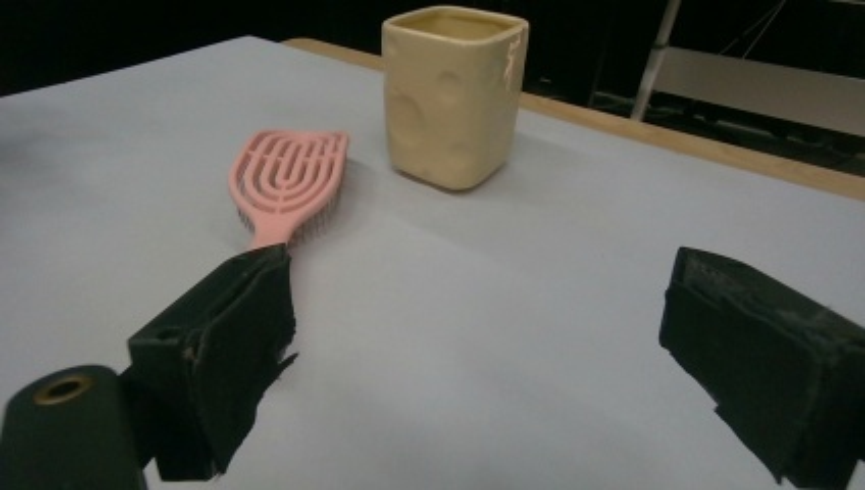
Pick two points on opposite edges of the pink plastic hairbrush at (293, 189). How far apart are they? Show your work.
Actual size ≈ 6.8 cm
Opposite edges: (229, 189), (337, 189)
Apparent size = 337 − 229 = 108 px
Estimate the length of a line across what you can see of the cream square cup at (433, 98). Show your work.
Actual size ≈ 9.6 cm
Opposite edges: (384, 98), (517, 98)
Apparent size = 517 − 384 = 133 px
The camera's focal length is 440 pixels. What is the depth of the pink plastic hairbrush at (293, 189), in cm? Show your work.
Distance = focal length × actual size ÷ apparent size = 440 × 6.8 ÷ 108 = 27.7 cm
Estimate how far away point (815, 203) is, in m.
0.34
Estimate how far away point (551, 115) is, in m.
0.50
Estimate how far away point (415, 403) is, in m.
0.20
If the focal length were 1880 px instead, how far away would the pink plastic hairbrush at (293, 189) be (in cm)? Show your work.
Distance = focal length × actual size ÷ apparent size = 1880 × 6.8 ÷ 108 = 118.4 cm
